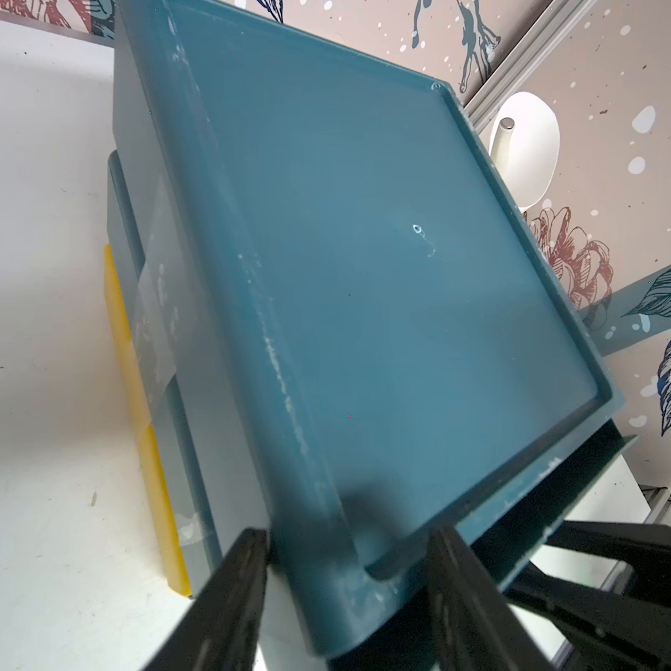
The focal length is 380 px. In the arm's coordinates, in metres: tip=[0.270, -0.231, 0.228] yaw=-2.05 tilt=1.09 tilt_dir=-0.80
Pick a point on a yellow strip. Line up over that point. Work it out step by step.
Yellow strip: at (167, 562)
Where the gripper would land: (349, 540)
Error right in the picture ≈ -0.014 m
Error up in the picture ≈ -0.004 m
Picture right, in the arm's axes = (cos(yaw), sin(yaw)) = (cos(-2.05), sin(-2.05)) = (-0.461, -0.887)
Picture up, in the arm's axes = (-sin(yaw), cos(yaw)) = (0.887, -0.461)
Move = error right · picture right + error up · picture up = -0.014 · (-0.461, -0.887) + (-0.004) · (0.887, -0.461) = (0.003, 0.014) m
Target = tip + move = (0.270, -0.231) + (0.003, 0.014) = (0.273, -0.217) m
Distance to move = √(0.003² + 0.014²) = 0.014 m
Lined up to begin with (within 0.02 m)? 0.014 < 0.02, so yes
